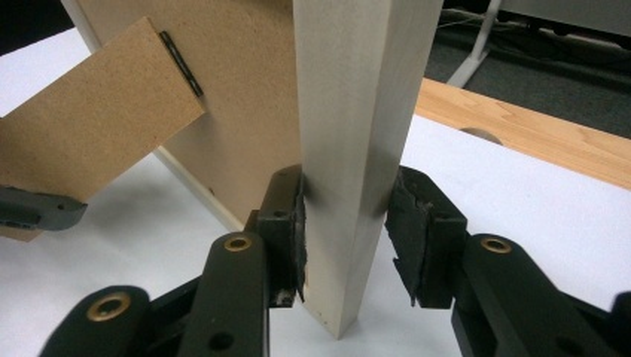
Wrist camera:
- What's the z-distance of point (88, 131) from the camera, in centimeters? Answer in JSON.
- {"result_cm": 17.7}
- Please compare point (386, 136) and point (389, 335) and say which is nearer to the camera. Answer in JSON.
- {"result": "point (386, 136)"}
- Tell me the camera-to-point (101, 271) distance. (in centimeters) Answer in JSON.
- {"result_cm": 21.4}
